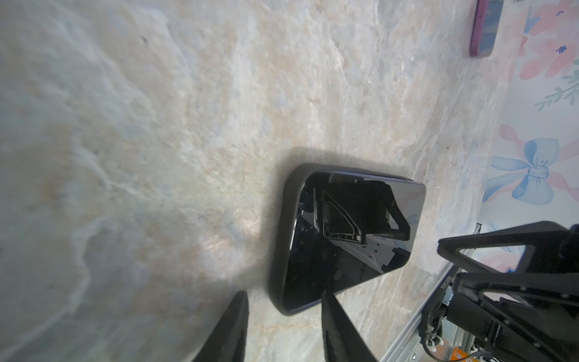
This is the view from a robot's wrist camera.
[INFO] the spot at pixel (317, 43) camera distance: 0.095 metres
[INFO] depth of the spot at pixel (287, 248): 0.096 metres
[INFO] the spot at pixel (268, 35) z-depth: 0.080 metres
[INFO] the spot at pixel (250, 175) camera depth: 0.087 metres
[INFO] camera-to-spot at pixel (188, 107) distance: 0.068 metres
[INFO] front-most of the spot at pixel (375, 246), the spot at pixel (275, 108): The spot at pixel (275, 108)
